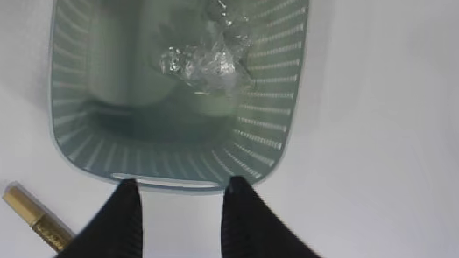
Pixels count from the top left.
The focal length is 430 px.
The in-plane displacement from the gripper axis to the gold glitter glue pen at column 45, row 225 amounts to 10.0cm left and 14.9cm down.
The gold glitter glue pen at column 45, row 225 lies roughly 24.3cm from the fingertips.
